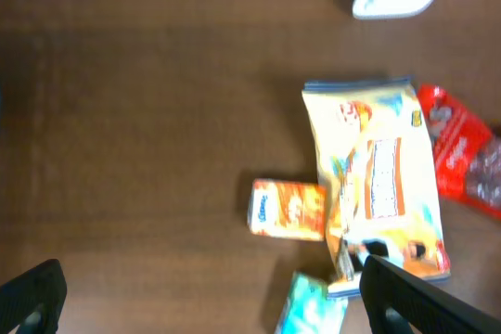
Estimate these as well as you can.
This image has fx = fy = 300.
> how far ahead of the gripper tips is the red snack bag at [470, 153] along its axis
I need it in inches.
8.0
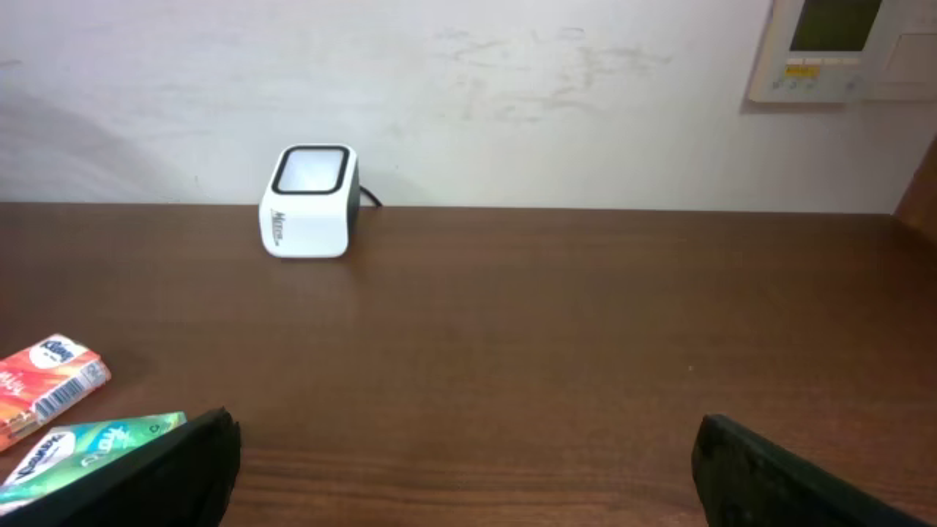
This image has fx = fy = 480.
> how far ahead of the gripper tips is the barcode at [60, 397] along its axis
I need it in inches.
6.7
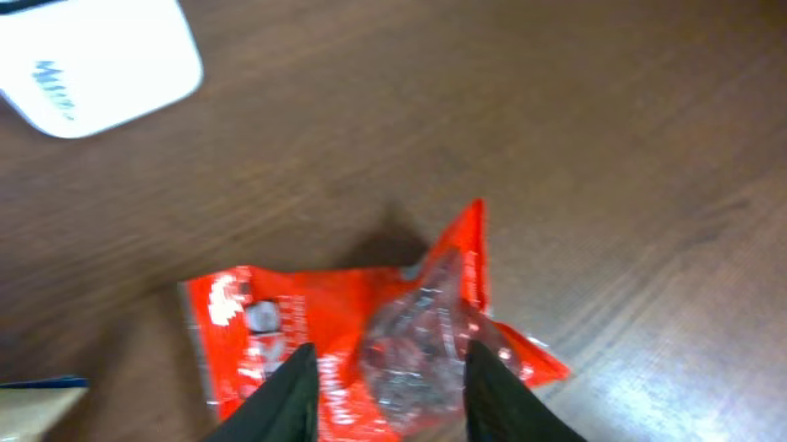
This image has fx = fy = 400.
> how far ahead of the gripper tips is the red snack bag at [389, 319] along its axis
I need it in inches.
2.6
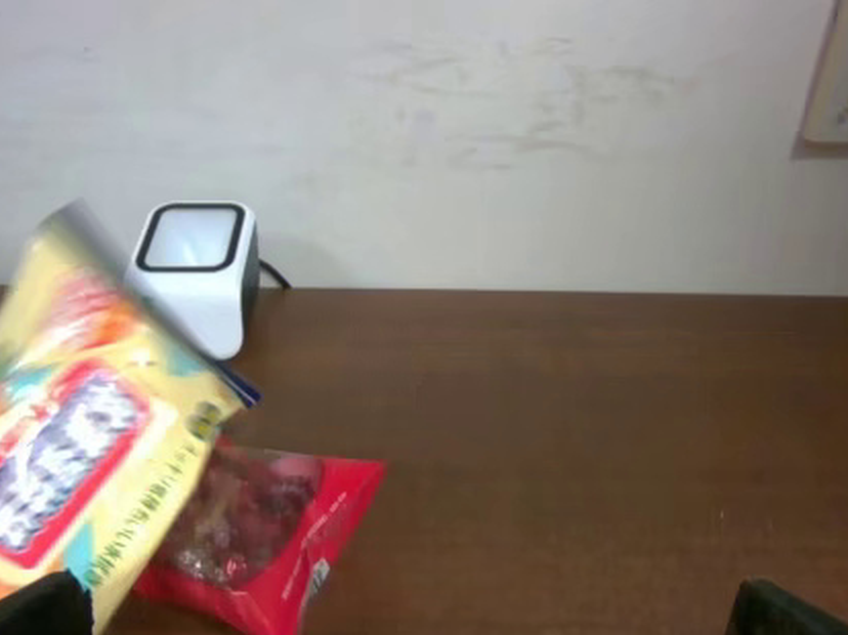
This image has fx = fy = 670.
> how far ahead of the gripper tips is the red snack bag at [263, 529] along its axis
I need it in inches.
6.6
